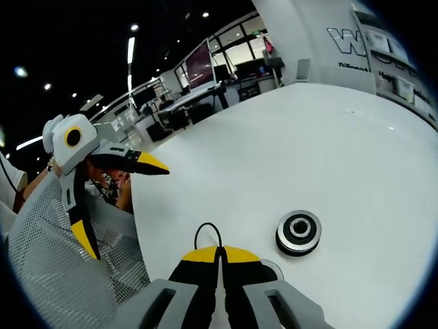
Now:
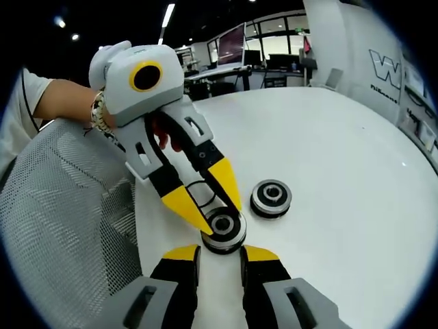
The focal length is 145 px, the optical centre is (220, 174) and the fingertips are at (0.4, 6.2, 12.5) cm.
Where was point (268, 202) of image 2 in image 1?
[298, 240]
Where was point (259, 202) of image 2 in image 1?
[289, 243]
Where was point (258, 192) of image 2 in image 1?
[284, 231]
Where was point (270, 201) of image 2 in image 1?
[300, 238]
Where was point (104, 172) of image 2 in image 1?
[102, 229]
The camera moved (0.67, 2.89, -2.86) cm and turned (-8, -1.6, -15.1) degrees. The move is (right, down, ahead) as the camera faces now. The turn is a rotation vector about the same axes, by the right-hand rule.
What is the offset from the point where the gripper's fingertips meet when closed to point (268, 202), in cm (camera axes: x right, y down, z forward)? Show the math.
Match in image 1: (298, 240)
Lens distortion: too large to triangulate
Estimated depth ≈ 13.5 cm
Right of the camera ≈ 4.7 cm
Down from the camera ≈ 2.7 cm
Offset = (right, down, depth) − fingertips = (4.7, 2.7, 13.5) − (0.4, 6.2, 12.5) = (4.3, -3.5, 1.0) cm
Between the fingers? no
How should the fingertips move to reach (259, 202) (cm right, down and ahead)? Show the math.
Match in image 1: (289, 243)
Lens distortion: too large to triangulate
Estimated depth ≈ 13.6 cm
Right of the camera ≈ 3.8 cm
Down from the camera ≈ 2.7 cm
Offset = (right, down, depth) − fingertips = (3.8, 2.7, 13.6) − (0.4, 6.2, 12.5) = (3.4, -3.5, 1.1) cm
Between the fingers? no
